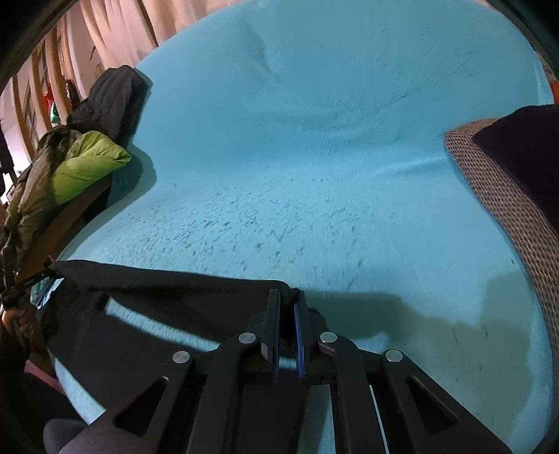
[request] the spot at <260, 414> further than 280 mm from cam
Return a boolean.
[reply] False
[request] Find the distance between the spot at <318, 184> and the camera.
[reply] 361 mm
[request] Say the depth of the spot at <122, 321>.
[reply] 202 mm
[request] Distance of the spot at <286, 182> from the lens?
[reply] 390 mm
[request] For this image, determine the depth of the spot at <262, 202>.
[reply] 353 mm
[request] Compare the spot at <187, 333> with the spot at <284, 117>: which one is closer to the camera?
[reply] The spot at <187, 333>
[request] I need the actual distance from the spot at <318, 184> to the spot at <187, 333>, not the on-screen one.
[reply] 301 mm
